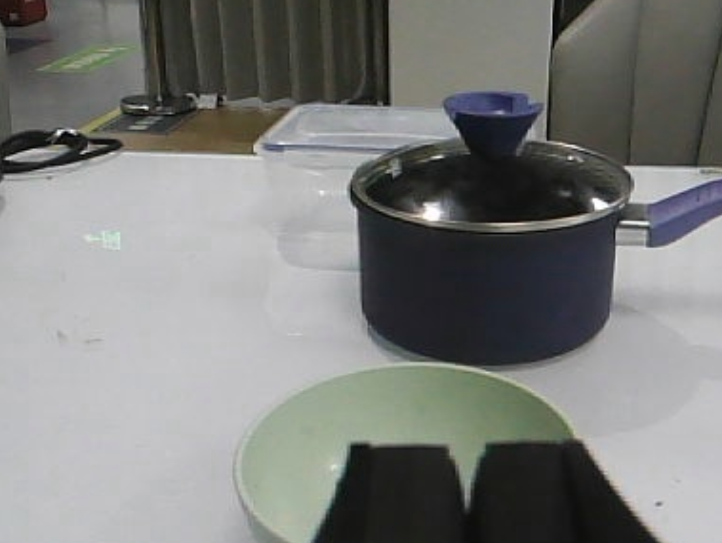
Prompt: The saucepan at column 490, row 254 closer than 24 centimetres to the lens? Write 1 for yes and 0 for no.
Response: 0

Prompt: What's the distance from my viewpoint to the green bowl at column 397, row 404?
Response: 43.7 centimetres.

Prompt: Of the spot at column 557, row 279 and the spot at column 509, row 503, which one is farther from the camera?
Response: The spot at column 557, row 279.

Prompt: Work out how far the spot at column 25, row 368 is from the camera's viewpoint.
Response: 55.6 centimetres.

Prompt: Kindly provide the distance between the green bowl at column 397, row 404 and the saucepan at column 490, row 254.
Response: 11.1 centimetres.

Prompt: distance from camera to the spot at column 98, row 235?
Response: 74.6 centimetres.

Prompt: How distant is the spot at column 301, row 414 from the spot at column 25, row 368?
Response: 21.1 centimetres.

